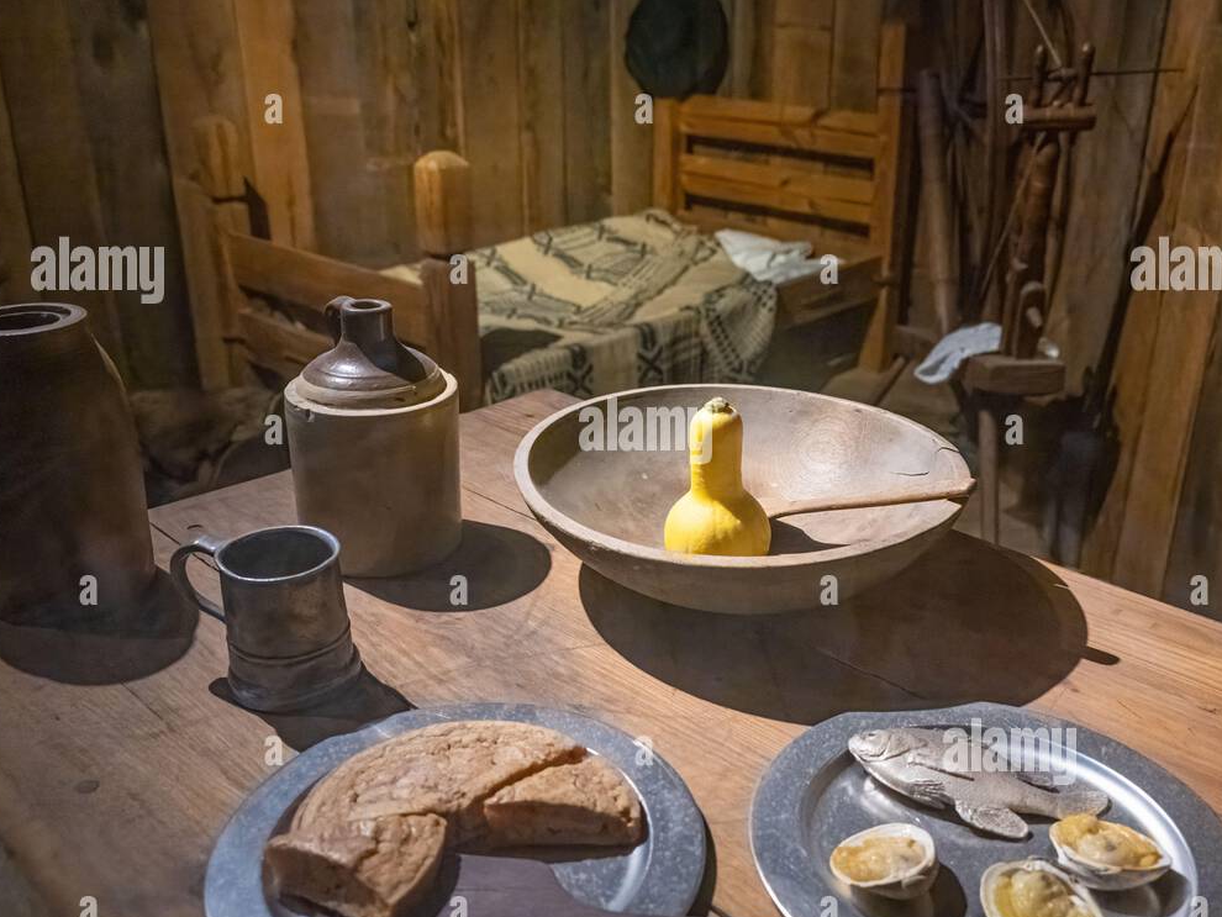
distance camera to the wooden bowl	130 cm
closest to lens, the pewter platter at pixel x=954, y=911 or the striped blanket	the pewter platter
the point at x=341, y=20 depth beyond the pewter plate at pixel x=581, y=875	206 cm
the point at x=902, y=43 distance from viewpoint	285 cm
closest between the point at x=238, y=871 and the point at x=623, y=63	the point at x=238, y=871
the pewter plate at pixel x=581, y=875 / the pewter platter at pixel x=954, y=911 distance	22 cm
